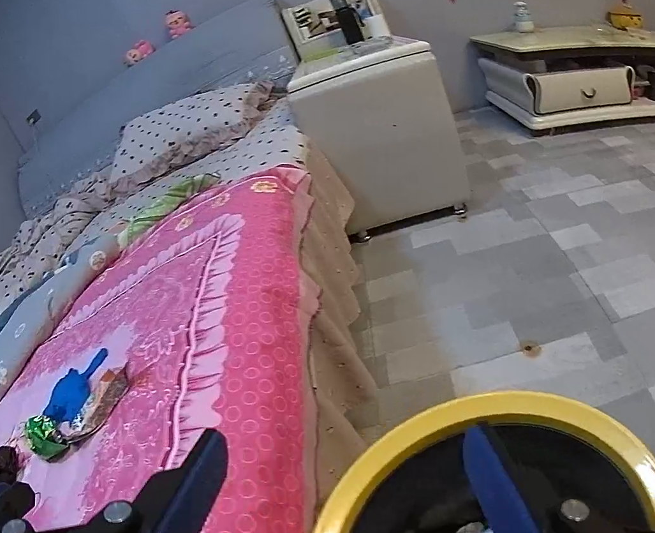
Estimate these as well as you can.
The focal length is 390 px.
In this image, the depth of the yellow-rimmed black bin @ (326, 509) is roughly 247 millimeters.
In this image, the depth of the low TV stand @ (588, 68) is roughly 1407 millimeters.
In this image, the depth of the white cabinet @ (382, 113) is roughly 1105 millimeters.
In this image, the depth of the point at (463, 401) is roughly 280 millimeters.
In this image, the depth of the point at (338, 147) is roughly 1170 millimeters.
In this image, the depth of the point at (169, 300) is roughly 498 millimeters.
